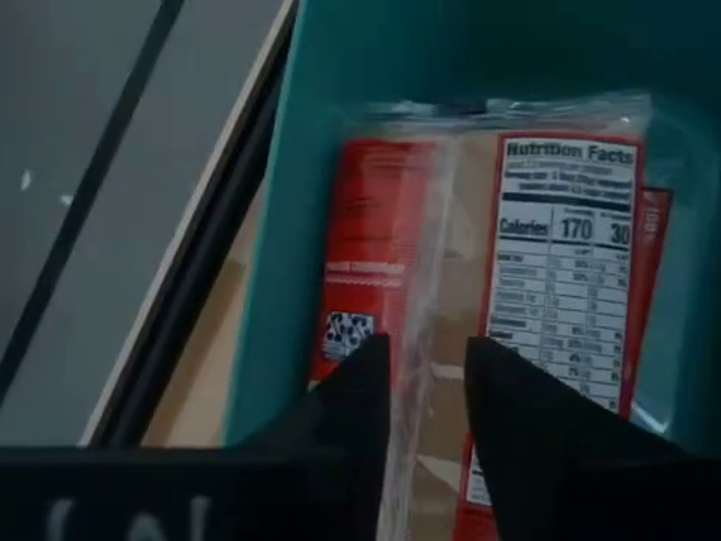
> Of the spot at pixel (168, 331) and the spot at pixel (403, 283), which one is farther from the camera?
the spot at pixel (168, 331)
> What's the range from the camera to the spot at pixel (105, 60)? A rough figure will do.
approximately 1.40 meters
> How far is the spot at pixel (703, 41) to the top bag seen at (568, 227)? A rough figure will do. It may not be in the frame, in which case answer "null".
approximately 0.11 meters
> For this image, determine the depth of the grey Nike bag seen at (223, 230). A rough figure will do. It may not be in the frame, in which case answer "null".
null
